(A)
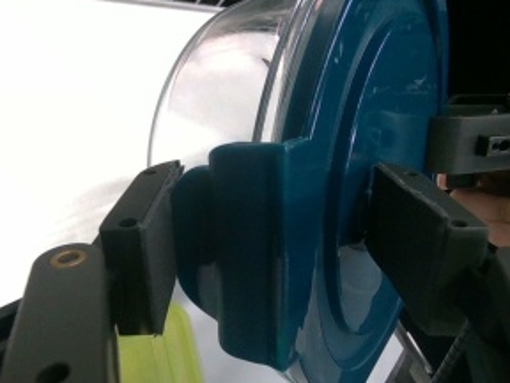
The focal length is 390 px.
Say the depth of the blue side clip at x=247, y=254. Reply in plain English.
Depth: 8.7 cm.
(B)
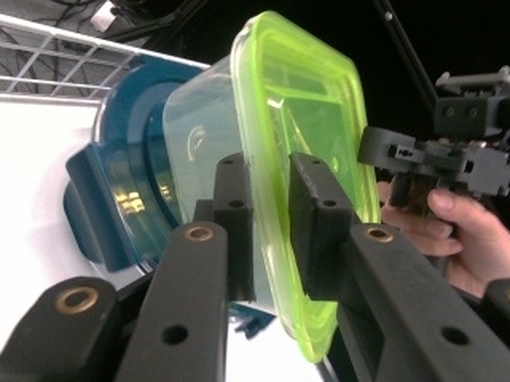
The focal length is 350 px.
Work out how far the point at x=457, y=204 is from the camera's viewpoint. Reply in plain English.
Around 23.6 cm.
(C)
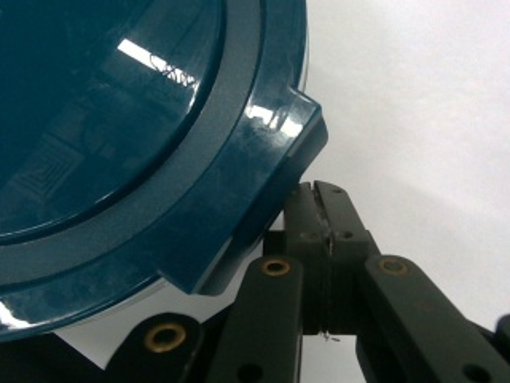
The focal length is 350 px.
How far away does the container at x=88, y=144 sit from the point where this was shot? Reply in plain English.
I'd say 8.5 cm.
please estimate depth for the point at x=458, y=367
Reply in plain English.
Approximately 4.5 cm.
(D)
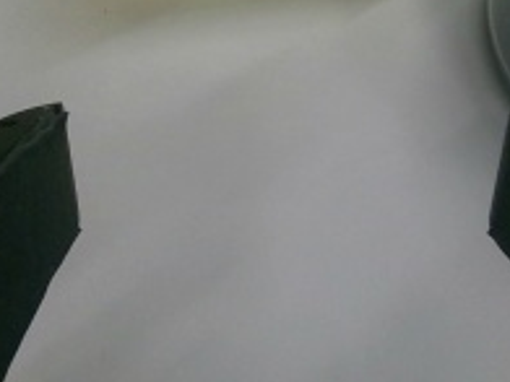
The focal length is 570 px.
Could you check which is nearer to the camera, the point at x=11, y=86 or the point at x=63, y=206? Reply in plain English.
I'd say the point at x=63, y=206.
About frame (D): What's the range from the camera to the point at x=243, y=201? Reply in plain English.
Approximately 19.1 cm.
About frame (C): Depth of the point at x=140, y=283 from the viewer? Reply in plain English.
Roughly 7.7 cm from the viewpoint.
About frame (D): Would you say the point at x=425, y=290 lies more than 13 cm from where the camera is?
Yes
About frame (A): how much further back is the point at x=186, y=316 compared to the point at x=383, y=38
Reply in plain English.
That's about 23.3 cm.
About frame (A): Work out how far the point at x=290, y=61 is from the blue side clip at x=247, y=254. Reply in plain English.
Close to 4.5 cm.
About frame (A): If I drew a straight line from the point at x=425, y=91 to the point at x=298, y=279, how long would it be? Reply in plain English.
Looks like 10.5 cm.
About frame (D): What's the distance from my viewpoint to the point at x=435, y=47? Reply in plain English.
Depth: 23.4 cm.
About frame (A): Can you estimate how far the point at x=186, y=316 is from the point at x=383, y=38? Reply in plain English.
29.5 cm
